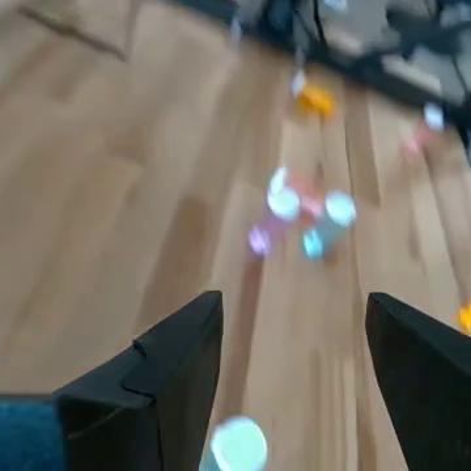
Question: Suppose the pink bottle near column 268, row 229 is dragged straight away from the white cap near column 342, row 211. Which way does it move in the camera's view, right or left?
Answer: left

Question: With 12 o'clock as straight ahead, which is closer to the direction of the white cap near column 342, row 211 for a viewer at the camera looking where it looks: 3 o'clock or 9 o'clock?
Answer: 3 o'clock

